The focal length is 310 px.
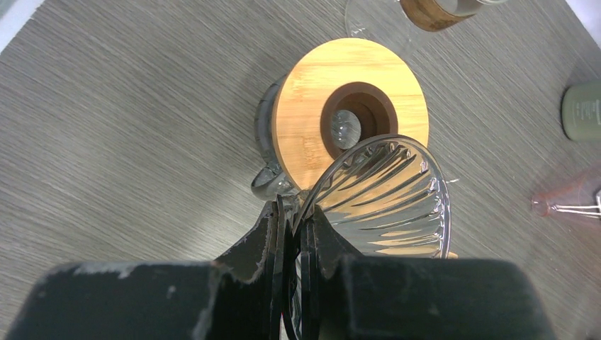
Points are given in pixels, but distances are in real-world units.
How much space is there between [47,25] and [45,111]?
2.61 inches

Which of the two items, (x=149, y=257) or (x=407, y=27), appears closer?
(x=149, y=257)

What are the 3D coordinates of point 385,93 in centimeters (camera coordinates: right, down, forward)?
(6.0, -5.5, 21.6)

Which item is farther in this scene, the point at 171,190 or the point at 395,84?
the point at 171,190

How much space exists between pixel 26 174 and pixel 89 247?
73mm

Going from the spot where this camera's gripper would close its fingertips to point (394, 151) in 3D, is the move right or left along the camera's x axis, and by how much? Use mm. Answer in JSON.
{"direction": "right", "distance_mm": 50}

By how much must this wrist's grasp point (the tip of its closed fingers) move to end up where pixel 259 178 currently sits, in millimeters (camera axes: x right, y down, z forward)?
(-37, -11, 145)

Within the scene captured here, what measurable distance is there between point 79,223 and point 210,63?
17.3 cm

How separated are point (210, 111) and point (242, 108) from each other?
0.094 feet

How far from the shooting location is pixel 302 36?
30.5cm

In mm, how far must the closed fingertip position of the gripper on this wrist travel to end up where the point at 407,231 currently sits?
70

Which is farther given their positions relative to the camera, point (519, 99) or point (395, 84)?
point (519, 99)

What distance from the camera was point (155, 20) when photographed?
259 millimetres

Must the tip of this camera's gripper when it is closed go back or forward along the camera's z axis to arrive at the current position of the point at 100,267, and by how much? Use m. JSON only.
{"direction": "back", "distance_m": 0.116}

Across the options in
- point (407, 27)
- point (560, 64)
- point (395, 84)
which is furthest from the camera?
point (560, 64)

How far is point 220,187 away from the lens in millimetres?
284

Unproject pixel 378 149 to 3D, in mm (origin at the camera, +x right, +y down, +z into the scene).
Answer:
(38, -10, 150)

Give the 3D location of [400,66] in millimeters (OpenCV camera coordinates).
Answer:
(72, -75, 219)

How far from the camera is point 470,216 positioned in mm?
395

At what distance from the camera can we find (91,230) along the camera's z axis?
25.0 centimetres

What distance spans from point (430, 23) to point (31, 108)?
323 mm

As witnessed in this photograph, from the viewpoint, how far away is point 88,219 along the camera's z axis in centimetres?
24.9

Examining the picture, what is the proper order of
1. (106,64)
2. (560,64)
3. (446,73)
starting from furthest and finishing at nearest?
1. (560,64)
2. (446,73)
3. (106,64)

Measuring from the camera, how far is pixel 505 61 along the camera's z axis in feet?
1.327

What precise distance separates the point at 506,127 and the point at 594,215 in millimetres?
245

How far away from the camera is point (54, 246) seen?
0.241m

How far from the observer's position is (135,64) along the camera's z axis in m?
0.255
